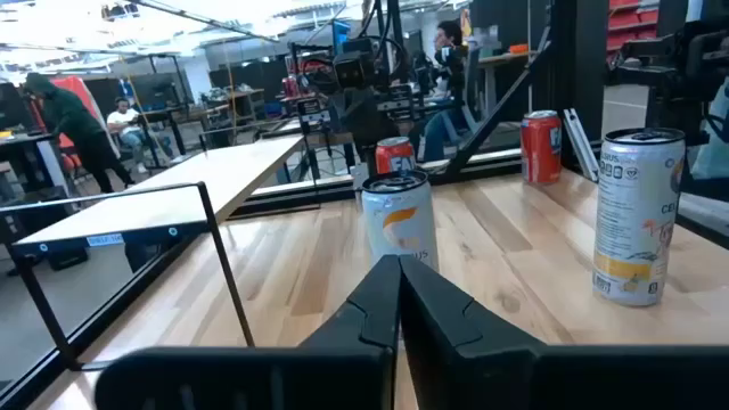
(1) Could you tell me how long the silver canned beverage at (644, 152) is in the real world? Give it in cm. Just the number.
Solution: 15.9
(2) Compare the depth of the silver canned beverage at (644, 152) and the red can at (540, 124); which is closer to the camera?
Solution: silver canned beverage
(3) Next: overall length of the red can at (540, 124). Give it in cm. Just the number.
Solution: 12.8
